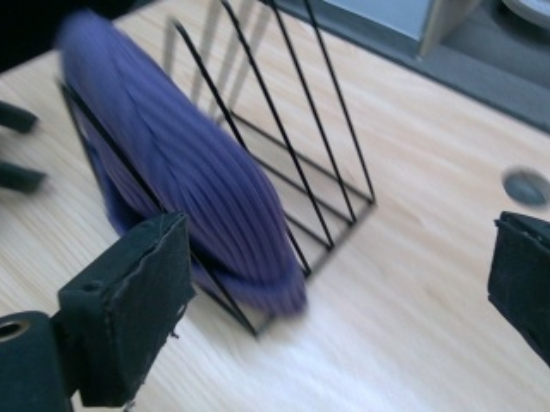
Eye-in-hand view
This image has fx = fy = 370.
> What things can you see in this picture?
A purple knitted item that looks like a hat, a black wire rack, a light wooden tabletop and dark gripper fingers.
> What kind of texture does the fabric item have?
Ribbed, with parallel lines
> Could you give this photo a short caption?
Knitwear tucked in a wire rack
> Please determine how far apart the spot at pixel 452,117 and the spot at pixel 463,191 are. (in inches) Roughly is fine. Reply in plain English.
About 4 inches, straight-line.
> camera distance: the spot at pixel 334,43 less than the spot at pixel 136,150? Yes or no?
no
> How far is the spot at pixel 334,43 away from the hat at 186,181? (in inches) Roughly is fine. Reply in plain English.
approx 14 inches
